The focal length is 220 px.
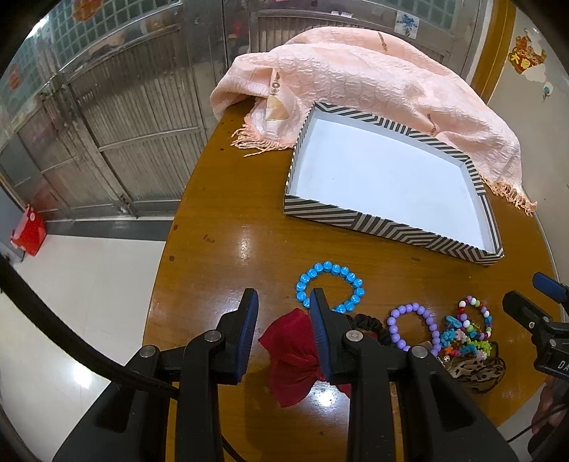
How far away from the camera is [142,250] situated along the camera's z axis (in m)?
1.099

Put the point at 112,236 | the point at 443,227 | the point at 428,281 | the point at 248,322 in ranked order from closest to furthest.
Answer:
the point at 248,322 → the point at 428,281 → the point at 443,227 → the point at 112,236

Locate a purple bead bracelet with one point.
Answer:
(412, 325)

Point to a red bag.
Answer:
[30, 231]

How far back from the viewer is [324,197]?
0.264 m

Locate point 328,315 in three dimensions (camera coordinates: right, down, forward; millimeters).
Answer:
(20, 35, 94)

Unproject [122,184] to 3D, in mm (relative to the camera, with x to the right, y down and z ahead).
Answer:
(-915, -307, 950)

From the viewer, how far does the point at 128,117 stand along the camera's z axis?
2.011 ft

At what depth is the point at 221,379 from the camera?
0.215 feet

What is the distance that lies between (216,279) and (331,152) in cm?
23.7

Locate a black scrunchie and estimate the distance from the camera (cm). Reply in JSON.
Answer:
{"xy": [371, 324], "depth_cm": 18.5}

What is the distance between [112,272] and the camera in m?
1.017

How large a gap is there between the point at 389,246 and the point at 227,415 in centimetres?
24.9

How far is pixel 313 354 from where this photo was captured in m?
0.164

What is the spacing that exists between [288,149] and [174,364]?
1.034 feet

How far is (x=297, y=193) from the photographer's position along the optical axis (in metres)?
0.264

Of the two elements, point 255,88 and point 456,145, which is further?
point 456,145

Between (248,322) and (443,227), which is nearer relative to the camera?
(248,322)

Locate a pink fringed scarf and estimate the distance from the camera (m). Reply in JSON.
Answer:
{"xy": [356, 82], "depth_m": 0.289}

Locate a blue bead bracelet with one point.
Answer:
(331, 286)

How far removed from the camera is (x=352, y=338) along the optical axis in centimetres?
7.5

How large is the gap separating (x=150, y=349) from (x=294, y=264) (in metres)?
0.172

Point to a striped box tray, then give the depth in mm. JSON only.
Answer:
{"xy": [356, 218], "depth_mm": 219}
